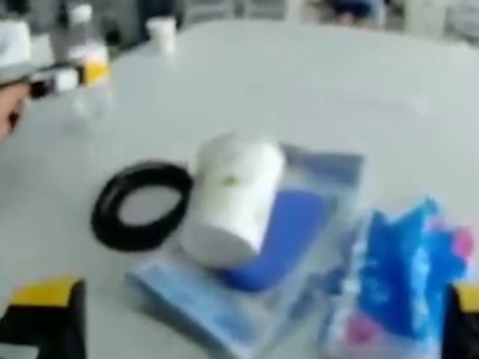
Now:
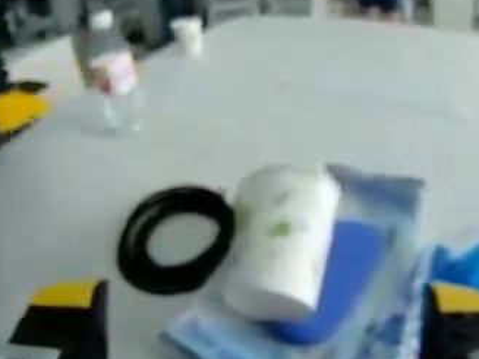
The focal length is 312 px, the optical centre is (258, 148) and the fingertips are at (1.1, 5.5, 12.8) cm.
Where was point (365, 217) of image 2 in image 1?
[310, 188]
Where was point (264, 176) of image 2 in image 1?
[217, 142]
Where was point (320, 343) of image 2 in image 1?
[266, 290]
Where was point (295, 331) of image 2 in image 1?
[244, 279]
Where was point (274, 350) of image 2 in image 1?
[226, 294]
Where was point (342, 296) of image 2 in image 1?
[286, 252]
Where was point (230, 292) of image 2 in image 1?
[186, 236]
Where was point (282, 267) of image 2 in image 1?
[229, 209]
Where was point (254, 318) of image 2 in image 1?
[208, 266]
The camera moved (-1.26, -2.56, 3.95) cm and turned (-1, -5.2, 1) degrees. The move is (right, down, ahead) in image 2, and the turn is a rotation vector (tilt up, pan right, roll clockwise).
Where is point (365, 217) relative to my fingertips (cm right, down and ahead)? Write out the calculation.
In image 1: (310, 188)
Lens distortion: too large to triangulate
Depth: about 24.5 cm
Right of the camera: about 9.0 cm
Down from the camera: about 5.8 cm
From the fingertips = (right, down, depth) - fingertips = (9.0, 5.8, 24.5) - (1.1, 5.5, 12.8) = (7.9, 0.3, 11.7) cm
Between the fingers? no
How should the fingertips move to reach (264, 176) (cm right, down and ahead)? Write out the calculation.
In image 1: (217, 142)
Lens distortion: small
Corrected for the turn = (217, 142) rotated by (1, 5.2, -1) degrees = (245, 137)
Parallax in y = 137 - 176 = -39 px
Pixels from centre = 137 - 148 = -11 px
Depth = (focal length * move down - pixels from centre * move ahead) / parallax = (312 * (-2.56) - (-11) * 3.95) / (-39) = (-798.72 - (-43.45)) / (-39) = -755.27 / (-39) = 19.4 cm
Right of the camera = (x - centre x) * depth / focal length = (264 - 258) * 19.4 / 312 = 0.4 cm
Down from the camera = (y - centre y) * depth / focal length = (176 - 148) * 19.4 / 312 = 1.7 cm
From the fingertips = (right, down, depth) - fingertips = (0.4, 1.7, 19.4) - (1.1, 5.5, 12.8) = (-0.7, -3.8, 6.6) cm
Between the fingers? no
